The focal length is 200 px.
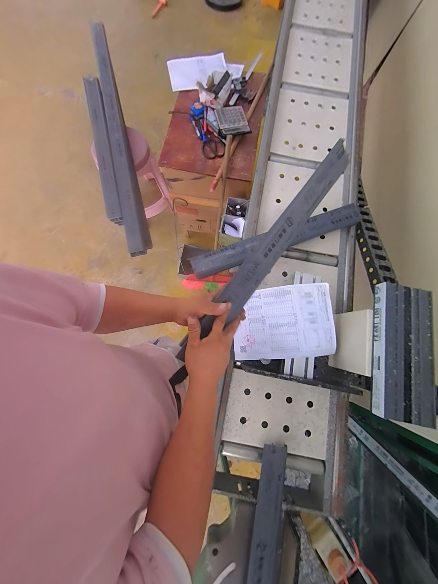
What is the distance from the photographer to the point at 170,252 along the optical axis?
1.535 meters

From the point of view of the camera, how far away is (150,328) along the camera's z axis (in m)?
1.406

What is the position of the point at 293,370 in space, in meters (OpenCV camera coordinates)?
(0.206, 0.218, 0.546)

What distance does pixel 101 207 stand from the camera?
1.628m

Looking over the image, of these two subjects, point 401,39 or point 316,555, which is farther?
point 401,39

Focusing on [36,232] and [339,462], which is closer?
[339,462]

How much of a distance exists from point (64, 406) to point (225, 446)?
0.524m

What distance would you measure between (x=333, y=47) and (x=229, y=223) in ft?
3.166

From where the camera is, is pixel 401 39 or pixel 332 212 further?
pixel 401 39

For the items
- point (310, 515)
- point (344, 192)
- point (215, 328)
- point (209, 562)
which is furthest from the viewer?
point (344, 192)

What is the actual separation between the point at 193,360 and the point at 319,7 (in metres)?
1.751

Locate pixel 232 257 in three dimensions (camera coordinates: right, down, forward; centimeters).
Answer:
(4.3, -11.3, 65.4)

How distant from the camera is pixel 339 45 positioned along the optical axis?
939 millimetres

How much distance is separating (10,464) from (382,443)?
4.815 ft

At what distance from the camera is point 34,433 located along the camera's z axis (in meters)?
0.186

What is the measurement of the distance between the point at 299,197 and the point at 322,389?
56.3 cm

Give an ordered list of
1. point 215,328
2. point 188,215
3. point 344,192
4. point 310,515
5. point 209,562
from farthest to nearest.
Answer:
point 188,215 > point 344,192 > point 310,515 > point 209,562 > point 215,328

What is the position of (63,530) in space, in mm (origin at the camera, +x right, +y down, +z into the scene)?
(-132, 203, 168)

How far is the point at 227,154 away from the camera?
852 millimetres

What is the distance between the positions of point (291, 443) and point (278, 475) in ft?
0.282

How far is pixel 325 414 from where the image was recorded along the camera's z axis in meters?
0.598

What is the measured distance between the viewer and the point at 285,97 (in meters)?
0.879

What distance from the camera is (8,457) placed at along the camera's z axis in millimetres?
165
